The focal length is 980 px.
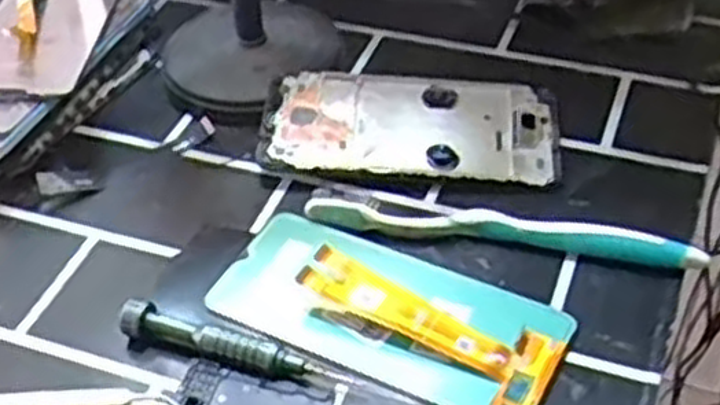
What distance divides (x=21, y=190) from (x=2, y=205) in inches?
0.53

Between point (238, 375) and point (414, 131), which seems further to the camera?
point (414, 131)

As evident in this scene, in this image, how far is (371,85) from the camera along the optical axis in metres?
0.537

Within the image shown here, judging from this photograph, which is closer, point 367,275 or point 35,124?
point 367,275

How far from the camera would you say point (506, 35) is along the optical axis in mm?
591

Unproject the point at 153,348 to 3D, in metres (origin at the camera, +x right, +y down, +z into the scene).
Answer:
(-0.092, 0.065, 0.430)

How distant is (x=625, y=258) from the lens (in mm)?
458

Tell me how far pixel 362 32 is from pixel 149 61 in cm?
13.2

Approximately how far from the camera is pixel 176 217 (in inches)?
19.32

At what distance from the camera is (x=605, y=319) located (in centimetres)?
43.8

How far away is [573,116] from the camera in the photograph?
541mm

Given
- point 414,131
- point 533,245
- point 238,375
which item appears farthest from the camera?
point 414,131

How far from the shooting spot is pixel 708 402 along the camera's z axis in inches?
52.72

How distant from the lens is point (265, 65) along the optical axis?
1.801ft

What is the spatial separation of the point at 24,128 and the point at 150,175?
6.8cm

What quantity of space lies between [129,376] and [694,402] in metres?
1.090

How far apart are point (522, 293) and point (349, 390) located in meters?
0.093

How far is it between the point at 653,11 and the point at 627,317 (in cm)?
22.4

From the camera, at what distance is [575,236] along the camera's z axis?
0.460 meters

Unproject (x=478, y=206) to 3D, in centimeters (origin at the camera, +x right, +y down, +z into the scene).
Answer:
(5.8, 0.2, 47.8)

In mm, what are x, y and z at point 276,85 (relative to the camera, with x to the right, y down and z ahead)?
(-46, -64, 539)

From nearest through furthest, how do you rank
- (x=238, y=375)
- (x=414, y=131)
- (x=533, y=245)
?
(x=238, y=375), (x=533, y=245), (x=414, y=131)

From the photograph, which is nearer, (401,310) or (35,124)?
(401,310)
